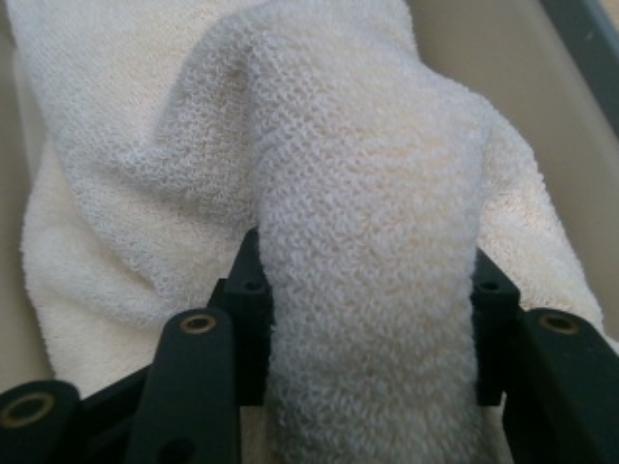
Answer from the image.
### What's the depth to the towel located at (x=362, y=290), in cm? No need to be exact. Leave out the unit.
7

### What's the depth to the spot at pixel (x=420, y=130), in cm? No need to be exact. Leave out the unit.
8

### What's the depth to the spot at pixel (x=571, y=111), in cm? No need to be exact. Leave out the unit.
13

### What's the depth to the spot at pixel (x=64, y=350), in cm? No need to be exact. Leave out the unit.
12

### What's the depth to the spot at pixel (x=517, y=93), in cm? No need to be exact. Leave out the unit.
14

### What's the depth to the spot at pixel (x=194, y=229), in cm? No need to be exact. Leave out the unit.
10

